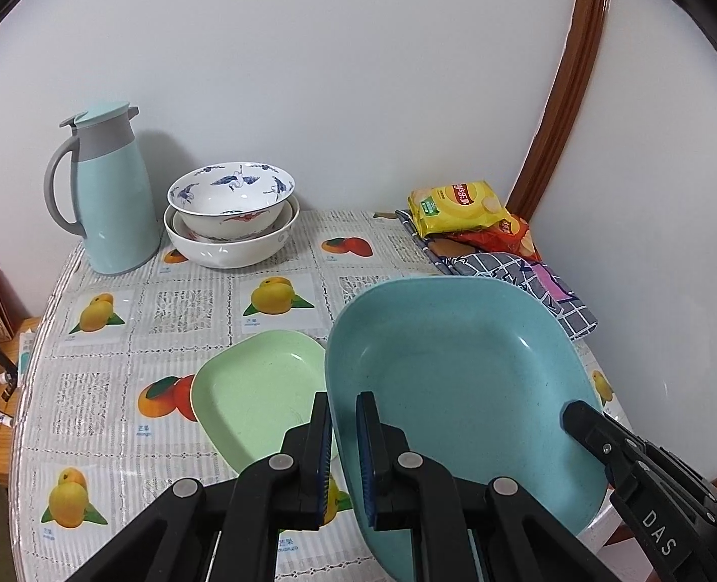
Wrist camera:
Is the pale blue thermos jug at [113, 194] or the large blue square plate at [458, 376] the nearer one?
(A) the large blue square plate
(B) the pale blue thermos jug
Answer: A
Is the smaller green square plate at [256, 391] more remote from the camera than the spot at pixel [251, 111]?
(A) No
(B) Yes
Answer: A
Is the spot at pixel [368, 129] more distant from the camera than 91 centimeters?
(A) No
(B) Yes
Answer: A
